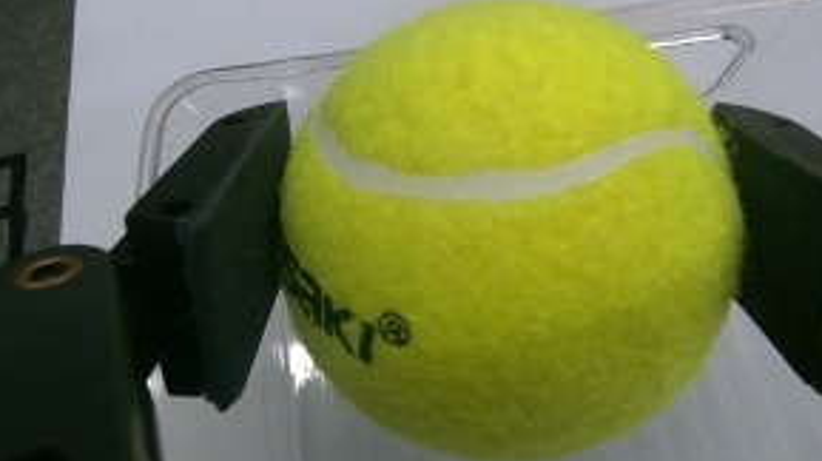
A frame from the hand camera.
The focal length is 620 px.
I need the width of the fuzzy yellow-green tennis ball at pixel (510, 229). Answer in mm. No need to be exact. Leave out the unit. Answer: 67
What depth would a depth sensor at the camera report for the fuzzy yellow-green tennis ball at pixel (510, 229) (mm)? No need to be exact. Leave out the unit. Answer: 75
